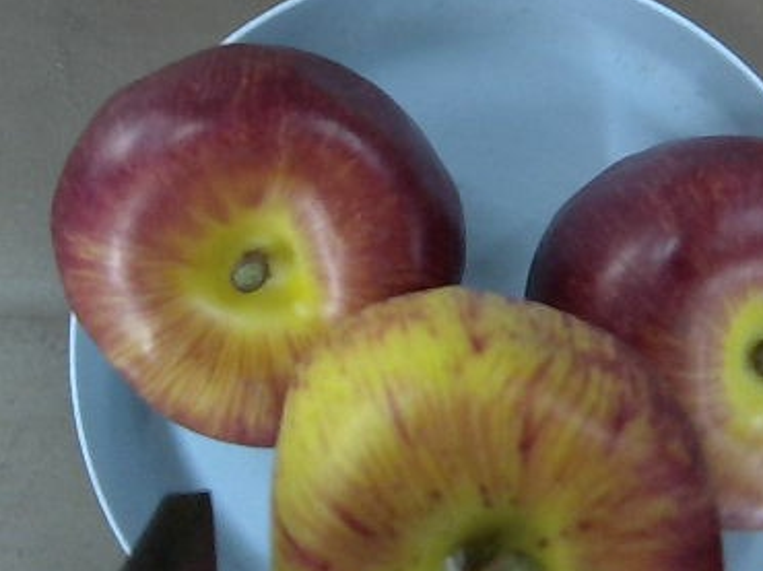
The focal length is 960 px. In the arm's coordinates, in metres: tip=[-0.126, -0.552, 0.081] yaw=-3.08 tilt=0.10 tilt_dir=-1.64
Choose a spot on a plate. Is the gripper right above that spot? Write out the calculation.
Plate: at (539, 73)
Spot straight below the gripper: (502, 512)
Error right in the picture: about 0.016 m
Error up in the picture: about 0.079 m
Picture right, in the arm's axes = (cos(yaw), sin(yaw)) = (cos(-3.08), sin(-3.08)) = (-0.998, -0.062)
Picture up, in the arm's axes = (-sin(yaw), cos(yaw)) = (0.062, -0.998)
Move = error right * picture right + error up * picture up = 0.016 * (-0.998, -0.062) + 0.079 * (0.062, -0.998) = (-0.011, -0.080) m
New position = tip + move = (-0.126, -0.552) + (-0.011, -0.080) = (-0.137, -0.632) m
Distance to move = sqrt((-0.011)^2 + (-0.080)^2) = 0.081 m
Lined up (within 0.02 m)? 0.081 >= 0.02, so no
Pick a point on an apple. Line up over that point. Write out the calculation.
Apple: at (250, 194)
Spot straight below the gripper: (502, 512)
Error right in the picture: about -0.043 m
Error up in the picture: about 0.054 m
Picture right, in the arm's axes = (cos(yaw), sin(yaw)) = (cos(-3.08), sin(-3.08)) = (-0.998, -0.062)
Picture up, in the arm's axes = (-sin(yaw), cos(yaw)) = (0.062, -0.998)
Move = error right * picture right + error up * picture up = -0.043 * (-0.998, -0.062) + 0.054 * (0.062, -0.998) = (0.046, -0.051) m
New position = tip + move = (-0.126, -0.552) + (0.046, -0.051) = (-0.080, -0.603) m
Distance to move = sqrt(0.046^2 + (-0.051)^2) = 0.069 m
Lined up before moving (within 0.02 m)? 0.069 >= 0.02, so no
